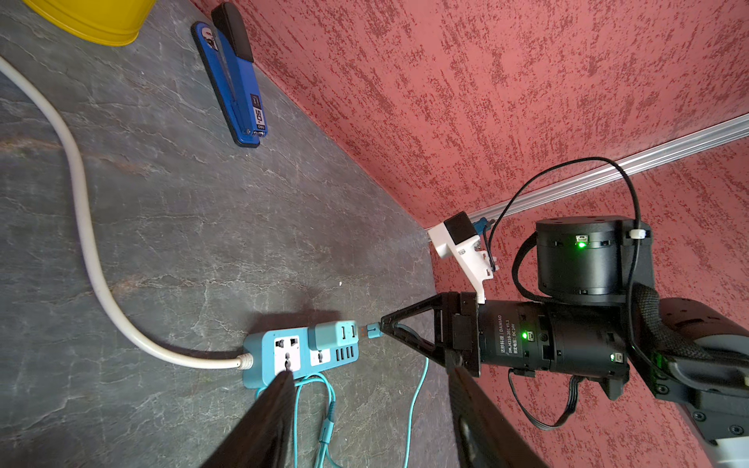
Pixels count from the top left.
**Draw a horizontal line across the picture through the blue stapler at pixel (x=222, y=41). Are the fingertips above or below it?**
The fingertips appear below the blue stapler at pixel (x=222, y=41) in the picture.

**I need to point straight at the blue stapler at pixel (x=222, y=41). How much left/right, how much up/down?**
18.1 centimetres left and 13.8 centimetres up in the gripper's own frame.

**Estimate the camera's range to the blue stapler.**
32.0 centimetres, roughly.

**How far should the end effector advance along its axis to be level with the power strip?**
Roughly 14.9 centimetres.

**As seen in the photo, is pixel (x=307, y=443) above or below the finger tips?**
Pixel (x=307, y=443) appears below the finger tips in the photo.

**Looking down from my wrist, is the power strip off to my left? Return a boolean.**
true

